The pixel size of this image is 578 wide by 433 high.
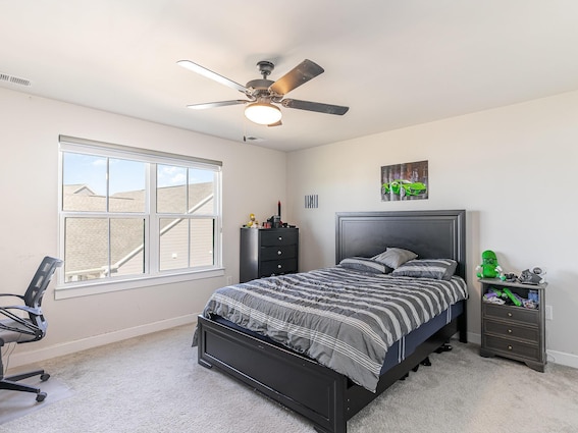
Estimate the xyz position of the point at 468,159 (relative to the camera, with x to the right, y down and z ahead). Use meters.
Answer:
(2.08, -0.66, 3.51)

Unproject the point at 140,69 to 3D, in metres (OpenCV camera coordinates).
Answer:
(-1.20, -1.19, 2.57)

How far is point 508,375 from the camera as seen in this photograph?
2642 millimetres

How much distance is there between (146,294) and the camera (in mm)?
3920

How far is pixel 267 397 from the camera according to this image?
2361mm

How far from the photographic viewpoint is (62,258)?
134 inches

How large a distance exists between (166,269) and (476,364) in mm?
3701

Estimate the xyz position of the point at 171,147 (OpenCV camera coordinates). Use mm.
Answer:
(-1537, -913, 4155)

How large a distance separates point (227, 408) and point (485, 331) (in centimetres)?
252

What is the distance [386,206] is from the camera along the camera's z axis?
13.9ft

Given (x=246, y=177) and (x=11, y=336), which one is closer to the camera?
(x=11, y=336)

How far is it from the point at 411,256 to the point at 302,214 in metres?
2.10

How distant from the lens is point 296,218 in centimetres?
544

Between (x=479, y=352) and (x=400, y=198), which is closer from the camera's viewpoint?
(x=479, y=352)

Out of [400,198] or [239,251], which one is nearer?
[400,198]

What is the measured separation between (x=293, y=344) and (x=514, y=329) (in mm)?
2217

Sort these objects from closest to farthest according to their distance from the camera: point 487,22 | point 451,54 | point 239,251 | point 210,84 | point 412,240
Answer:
point 487,22 → point 451,54 → point 210,84 → point 412,240 → point 239,251

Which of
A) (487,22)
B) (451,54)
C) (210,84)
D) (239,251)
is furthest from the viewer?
(239,251)

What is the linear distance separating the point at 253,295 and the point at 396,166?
265cm

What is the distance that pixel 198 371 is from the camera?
2.83 meters

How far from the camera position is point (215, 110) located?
11.4 feet

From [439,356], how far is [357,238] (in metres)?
1.82

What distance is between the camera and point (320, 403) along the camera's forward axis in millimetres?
1959
